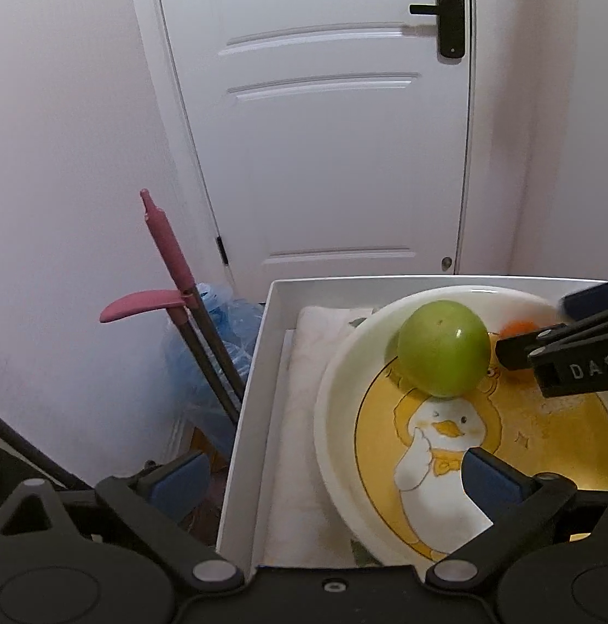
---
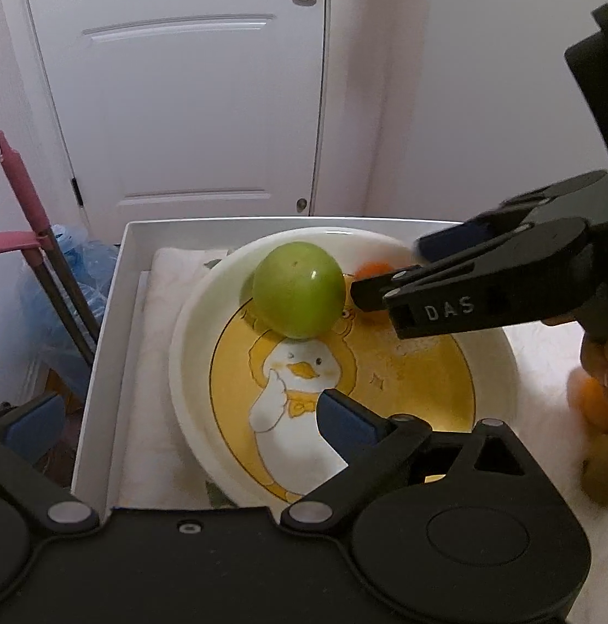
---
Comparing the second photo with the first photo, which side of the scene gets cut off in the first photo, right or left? right
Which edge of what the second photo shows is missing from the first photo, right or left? right
